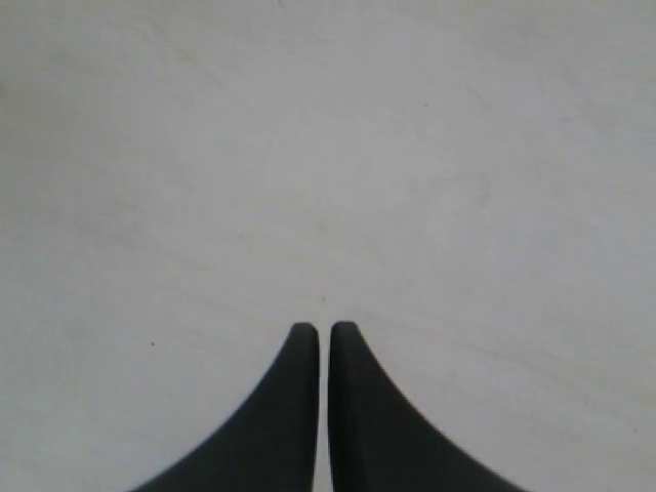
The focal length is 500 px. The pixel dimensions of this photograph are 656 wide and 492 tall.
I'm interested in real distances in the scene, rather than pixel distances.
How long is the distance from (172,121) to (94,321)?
10.5 cm

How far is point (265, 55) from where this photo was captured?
0.680 feet

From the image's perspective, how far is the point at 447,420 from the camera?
24.2 centimetres

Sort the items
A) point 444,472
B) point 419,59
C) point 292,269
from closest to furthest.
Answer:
point 444,472 → point 419,59 → point 292,269

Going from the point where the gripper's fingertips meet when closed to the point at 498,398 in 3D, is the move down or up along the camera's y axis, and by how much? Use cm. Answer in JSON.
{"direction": "down", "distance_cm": 5.0}

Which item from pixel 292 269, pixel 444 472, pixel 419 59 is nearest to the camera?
pixel 444 472

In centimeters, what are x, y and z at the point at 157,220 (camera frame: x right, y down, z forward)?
(-7.6, -0.1, 22.8)

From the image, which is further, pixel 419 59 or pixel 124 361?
pixel 124 361

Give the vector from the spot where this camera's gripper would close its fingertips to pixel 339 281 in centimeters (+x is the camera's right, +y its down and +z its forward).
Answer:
(0.7, -0.5, 10.9)

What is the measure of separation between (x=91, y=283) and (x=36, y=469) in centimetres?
11.3

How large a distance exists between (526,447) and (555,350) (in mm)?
52

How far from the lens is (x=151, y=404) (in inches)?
9.93

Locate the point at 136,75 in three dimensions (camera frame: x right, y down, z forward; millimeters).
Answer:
(-79, -62, 213)

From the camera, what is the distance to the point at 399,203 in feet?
0.717

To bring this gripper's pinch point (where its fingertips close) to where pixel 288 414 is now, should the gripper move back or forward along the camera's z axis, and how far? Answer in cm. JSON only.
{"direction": "back", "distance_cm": 4.3}

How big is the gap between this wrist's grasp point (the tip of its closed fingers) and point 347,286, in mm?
110

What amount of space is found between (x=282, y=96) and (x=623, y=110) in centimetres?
13.7

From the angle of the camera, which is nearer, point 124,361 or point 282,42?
point 282,42

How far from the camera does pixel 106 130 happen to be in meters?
0.220

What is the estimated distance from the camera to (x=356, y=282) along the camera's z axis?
0.751 feet

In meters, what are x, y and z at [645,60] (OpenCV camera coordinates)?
(0.124, -0.063, 0.198)

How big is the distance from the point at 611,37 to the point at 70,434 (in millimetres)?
306

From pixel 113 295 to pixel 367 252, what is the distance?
12.1 cm

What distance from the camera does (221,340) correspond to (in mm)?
241

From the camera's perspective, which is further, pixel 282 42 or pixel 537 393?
pixel 537 393

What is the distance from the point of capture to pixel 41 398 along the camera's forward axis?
0.841 feet

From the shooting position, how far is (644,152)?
206 millimetres
